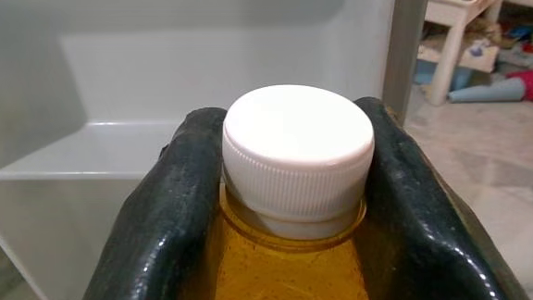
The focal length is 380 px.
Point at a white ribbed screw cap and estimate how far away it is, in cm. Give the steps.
Position in the image: (297, 144)
Edges: (222, 145), (367, 177)
Apparent size = √((367 - 222)² + (177 - 145)²) = 148 px
Actual size ≈ 2.7 cm
Distance = focal length · actual size / apparent size = 380 · 2.7 / 148 = 6.9 cm
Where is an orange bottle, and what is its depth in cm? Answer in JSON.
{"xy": [295, 270], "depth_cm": 6.9}
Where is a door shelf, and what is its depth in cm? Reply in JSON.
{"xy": [97, 155], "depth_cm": 33.4}
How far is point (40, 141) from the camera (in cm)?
35.0
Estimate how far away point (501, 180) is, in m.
1.067
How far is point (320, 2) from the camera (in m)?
0.265
